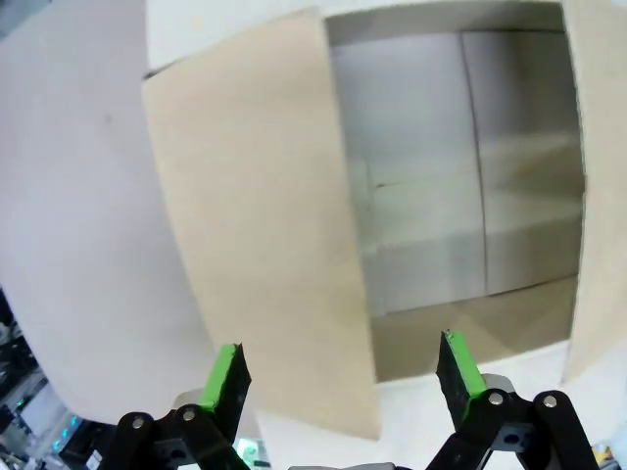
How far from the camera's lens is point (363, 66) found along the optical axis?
26.2 cm

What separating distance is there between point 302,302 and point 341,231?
49 mm

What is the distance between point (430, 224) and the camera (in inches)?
11.81

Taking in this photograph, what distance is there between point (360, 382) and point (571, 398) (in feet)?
0.68

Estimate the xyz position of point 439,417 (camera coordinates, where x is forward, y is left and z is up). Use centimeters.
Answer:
(24.7, -10.0, -14.1)

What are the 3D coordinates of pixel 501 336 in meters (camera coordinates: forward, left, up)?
(0.255, -0.153, -0.078)

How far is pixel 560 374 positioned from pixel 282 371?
0.22 metres

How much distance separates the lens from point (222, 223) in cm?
19.9

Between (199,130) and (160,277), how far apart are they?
0.21m

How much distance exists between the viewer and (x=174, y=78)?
180 mm

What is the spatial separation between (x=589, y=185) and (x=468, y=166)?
14.0 cm

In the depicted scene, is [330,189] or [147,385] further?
[147,385]

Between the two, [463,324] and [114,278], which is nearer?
[463,324]

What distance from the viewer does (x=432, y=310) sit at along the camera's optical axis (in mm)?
316

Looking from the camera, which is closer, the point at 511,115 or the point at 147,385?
the point at 511,115

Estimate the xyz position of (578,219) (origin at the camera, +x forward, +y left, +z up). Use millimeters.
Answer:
(284, -263, 20)

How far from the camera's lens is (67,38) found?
26.8cm

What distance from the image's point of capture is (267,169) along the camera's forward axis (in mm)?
176

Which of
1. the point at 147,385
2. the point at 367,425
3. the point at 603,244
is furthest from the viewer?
the point at 147,385

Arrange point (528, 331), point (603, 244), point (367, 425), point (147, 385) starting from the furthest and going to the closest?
point (147, 385)
point (528, 331)
point (367, 425)
point (603, 244)

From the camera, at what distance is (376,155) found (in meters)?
0.29

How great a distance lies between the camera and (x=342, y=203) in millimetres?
165

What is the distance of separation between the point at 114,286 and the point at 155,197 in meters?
0.13
